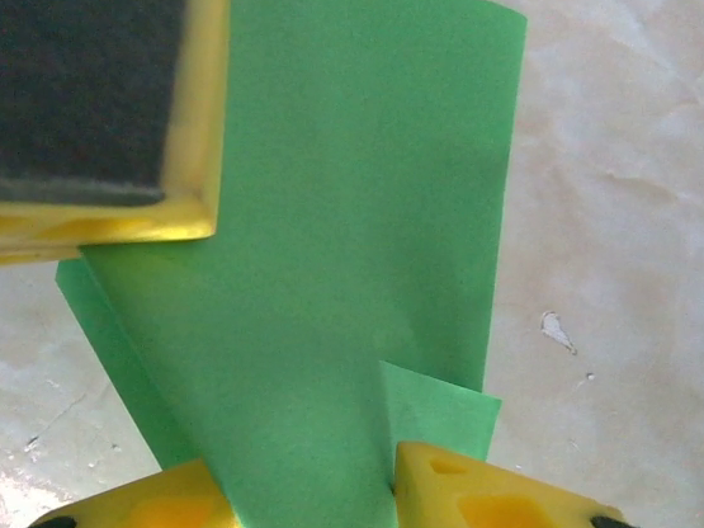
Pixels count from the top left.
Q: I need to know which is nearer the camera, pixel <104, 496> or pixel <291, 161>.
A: pixel <104, 496>
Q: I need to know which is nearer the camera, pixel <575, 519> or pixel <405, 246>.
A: pixel <575, 519>
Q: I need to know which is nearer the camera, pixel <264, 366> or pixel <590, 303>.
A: pixel <264, 366>
